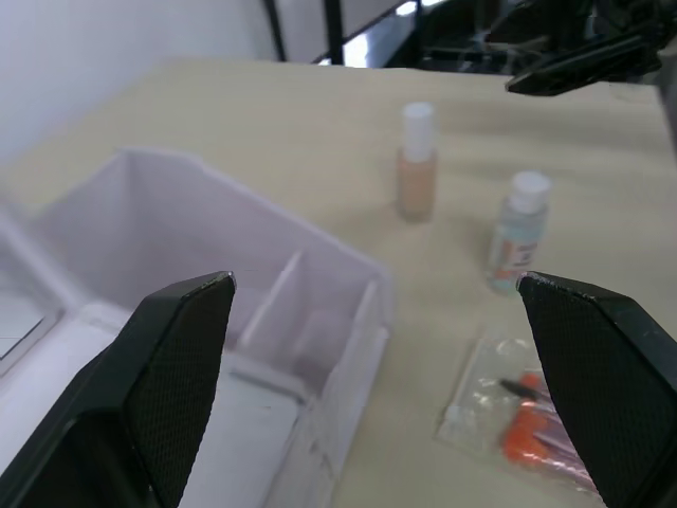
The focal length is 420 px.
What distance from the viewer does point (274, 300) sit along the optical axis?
0.26 metres

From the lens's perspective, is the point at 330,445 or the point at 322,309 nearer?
the point at 330,445

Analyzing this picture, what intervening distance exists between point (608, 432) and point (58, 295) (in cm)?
21.2

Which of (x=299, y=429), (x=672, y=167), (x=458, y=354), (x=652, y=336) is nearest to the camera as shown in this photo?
(x=652, y=336)

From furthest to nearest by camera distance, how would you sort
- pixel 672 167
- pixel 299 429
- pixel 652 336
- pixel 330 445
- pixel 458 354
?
pixel 672 167, pixel 458 354, pixel 330 445, pixel 299 429, pixel 652 336

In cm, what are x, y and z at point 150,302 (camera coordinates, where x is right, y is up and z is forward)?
(-3.4, -1.0, 7.4)

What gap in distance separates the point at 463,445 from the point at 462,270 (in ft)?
0.49

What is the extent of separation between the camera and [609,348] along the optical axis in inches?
2.69

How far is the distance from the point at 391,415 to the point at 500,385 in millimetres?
78

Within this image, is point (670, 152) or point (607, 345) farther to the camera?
point (670, 152)

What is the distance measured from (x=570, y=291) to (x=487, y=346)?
9.49 inches

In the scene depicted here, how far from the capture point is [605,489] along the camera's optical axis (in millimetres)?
68

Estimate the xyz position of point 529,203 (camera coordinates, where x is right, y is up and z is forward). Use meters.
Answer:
(0.130, 0.031, 0.278)

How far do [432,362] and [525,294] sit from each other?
21.6 cm

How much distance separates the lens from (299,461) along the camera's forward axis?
0.16 m

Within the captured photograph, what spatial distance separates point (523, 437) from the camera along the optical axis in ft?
0.83

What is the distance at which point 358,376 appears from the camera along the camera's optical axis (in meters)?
0.26

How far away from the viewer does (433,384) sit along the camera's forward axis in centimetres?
28.7

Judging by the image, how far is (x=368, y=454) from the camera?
258 mm

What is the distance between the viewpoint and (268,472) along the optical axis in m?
0.14

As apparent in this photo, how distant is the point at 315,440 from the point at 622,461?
0.14 m

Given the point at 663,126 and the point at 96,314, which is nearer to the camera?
the point at 96,314

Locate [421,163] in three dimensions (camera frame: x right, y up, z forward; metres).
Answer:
(0.074, 0.076, 0.365)
